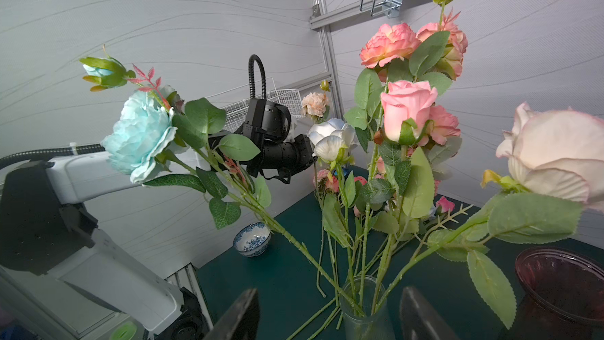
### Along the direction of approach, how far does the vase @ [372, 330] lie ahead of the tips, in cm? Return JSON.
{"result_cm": 12.7}

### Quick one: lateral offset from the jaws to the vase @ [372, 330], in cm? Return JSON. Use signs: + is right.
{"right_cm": 6.2}

